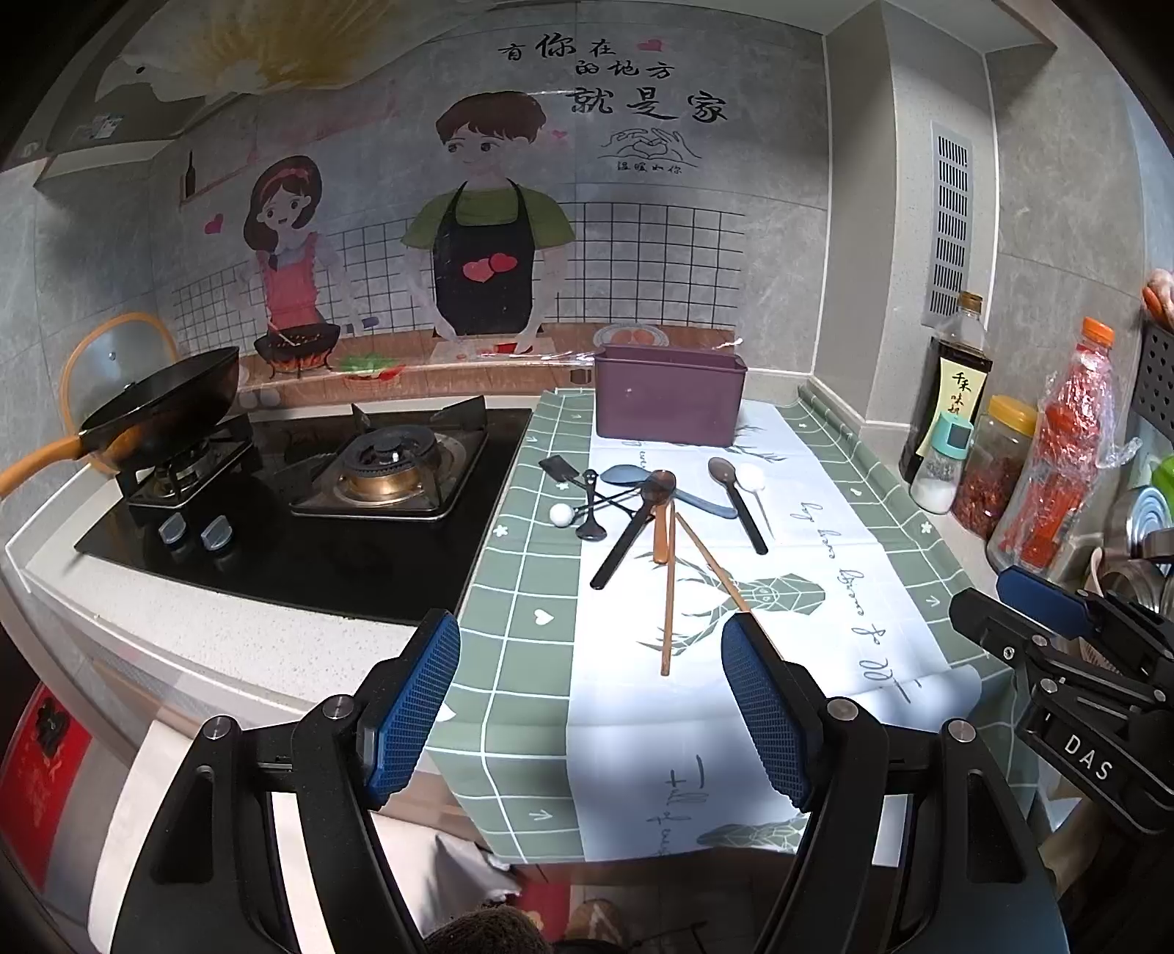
**Question:** Please work out how wide the purple holder box is.
**Answer:** 17.8 centimetres wide.

**Question:** The purple holder box — depth?
**Answer:** Approximately 53.3 centimetres.

**Question:** What's the z-distance of the blue spoon from the camera?
**Answer:** 47.9 centimetres, roughly.

